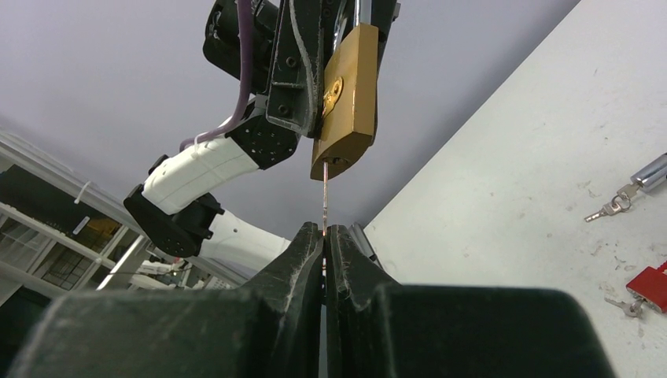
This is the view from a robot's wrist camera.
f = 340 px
Operator: If the brass padlock slides right in the image, does the sideways gap between it and the small key @ (x=631, y=309) get smaller?
(A) yes
(B) no
Robot: A
Operator: From the viewpoint of someone standing in front of the camera but facing toward the lens, on which side, right or left, does the brass padlock sit relative to the small key @ (x=631, y=309)?
(A) left
(B) right
Robot: B
